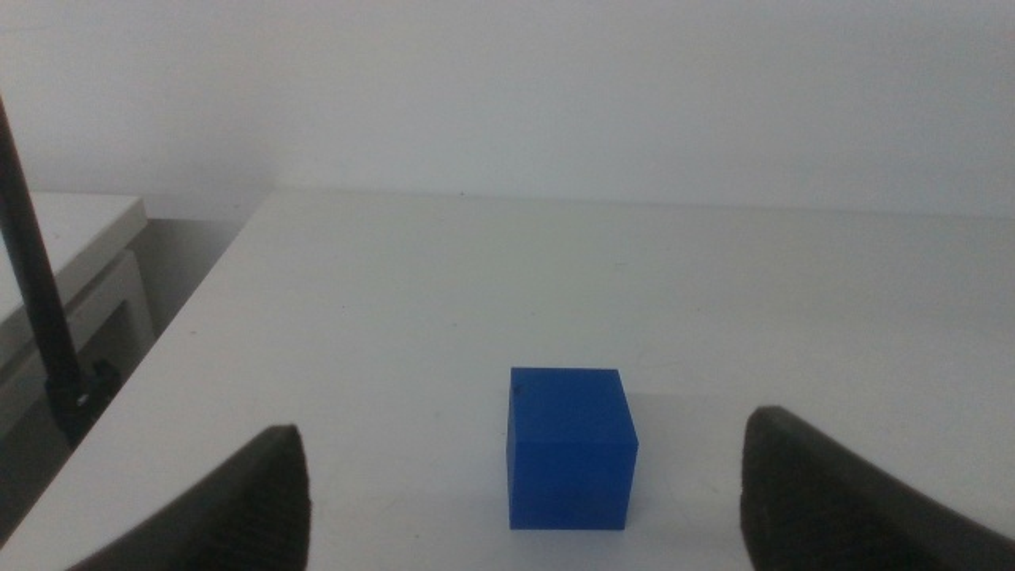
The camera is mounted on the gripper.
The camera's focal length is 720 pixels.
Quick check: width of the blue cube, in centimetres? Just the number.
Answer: 5.2
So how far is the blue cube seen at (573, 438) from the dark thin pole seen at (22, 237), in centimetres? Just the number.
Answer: 34.5
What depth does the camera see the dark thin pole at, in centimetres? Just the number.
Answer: 41.6
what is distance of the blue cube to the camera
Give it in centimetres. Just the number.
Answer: 28.7
